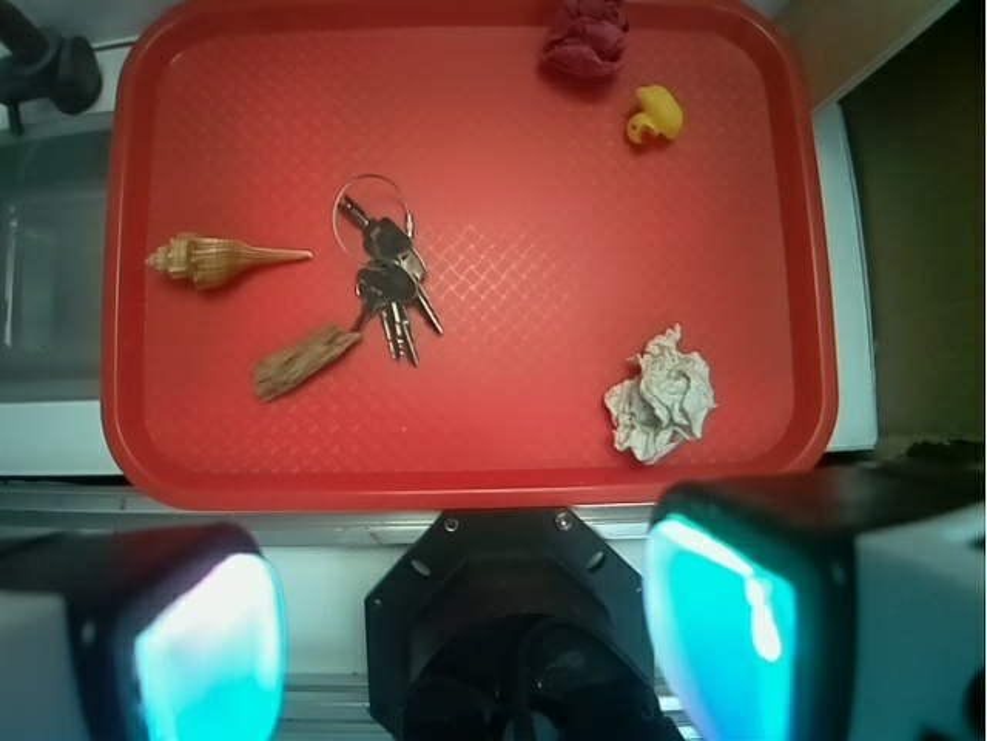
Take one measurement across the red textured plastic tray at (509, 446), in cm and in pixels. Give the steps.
Real size ≈ 41.4 cm
Opposite edges: (107, 255), (825, 255)
Apparent size = 825 − 107 = 718 px
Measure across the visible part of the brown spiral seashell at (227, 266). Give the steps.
Real size ≈ 2.4 cm
Opposite edges: (225, 283), (231, 239)
Apparent size = √((231 − 225)² + (283 − 239)²) = 44 px
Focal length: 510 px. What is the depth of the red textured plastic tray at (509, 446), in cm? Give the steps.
Depth = focal length × real size ÷ apparent size = 510 × 41.4 ÷ 718 = 29.4 cm
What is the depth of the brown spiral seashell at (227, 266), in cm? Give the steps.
Depth = focal length × real size ÷ apparent size = 510 × 2.4 ÷ 44 = 27.8 cm
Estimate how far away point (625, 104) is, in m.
0.30
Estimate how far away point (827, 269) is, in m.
0.28
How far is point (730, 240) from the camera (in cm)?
29.5
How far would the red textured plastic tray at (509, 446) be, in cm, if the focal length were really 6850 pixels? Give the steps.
Depth = focal length × real size ÷ apparent size = 6850 × 41.4 ÷ 718 = 395.0 cm
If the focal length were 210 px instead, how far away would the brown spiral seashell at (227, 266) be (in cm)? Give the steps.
Depth = focal length × real size ÷ apparent size = 210 × 2.4 ÷ 44 = 11.5 cm
